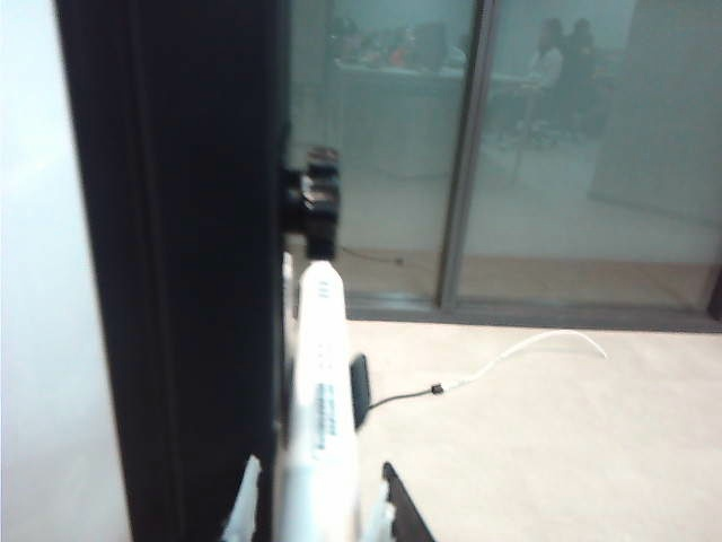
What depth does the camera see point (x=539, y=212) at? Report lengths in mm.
Roughly 1612 millimetres.
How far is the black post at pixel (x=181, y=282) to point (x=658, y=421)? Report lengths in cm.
Roughly 160.1 centimetres.
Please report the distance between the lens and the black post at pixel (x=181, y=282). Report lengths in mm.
Roughly 92 millimetres.
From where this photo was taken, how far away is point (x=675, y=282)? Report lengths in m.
Roughly 1.739 metres.
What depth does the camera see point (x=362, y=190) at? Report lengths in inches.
Roughly 61.8 inches.
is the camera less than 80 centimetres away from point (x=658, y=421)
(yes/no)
No.
